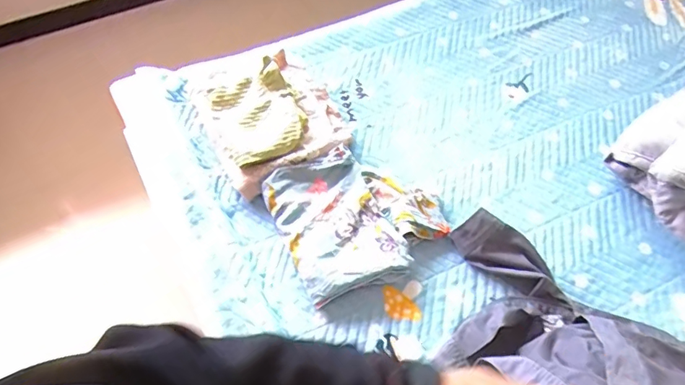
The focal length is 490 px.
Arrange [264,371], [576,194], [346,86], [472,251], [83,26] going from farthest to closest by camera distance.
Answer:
[83,26] → [346,86] → [576,194] → [472,251] → [264,371]

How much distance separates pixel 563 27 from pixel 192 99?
925 mm

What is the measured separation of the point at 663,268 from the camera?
90.0 cm

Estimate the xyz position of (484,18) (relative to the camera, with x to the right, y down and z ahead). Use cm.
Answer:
(35.7, -43.6, 121.9)

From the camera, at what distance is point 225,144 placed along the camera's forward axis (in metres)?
0.936

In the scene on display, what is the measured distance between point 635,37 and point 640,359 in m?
0.874

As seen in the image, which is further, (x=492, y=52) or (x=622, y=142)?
(x=492, y=52)

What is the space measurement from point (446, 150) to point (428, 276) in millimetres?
283

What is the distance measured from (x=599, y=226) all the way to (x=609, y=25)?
61.4 centimetres

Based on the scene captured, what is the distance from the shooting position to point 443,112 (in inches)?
41.74

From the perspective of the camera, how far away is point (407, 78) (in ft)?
3.653

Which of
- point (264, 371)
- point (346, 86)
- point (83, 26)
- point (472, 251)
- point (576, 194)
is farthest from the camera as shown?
point (83, 26)

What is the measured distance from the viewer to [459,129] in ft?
3.403

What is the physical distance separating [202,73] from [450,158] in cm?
53.0

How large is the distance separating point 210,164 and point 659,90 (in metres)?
1.025

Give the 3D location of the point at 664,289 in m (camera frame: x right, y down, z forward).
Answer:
(0.582, 0.176, 0.877)

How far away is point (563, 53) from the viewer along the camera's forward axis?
1.176m

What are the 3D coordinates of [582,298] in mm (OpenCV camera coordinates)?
(426, 188, 862)

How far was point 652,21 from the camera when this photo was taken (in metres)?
1.250

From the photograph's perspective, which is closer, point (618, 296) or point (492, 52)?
point (618, 296)

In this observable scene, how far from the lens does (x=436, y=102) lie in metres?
1.081

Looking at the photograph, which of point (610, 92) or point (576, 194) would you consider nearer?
point (576, 194)

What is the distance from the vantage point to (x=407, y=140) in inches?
39.82
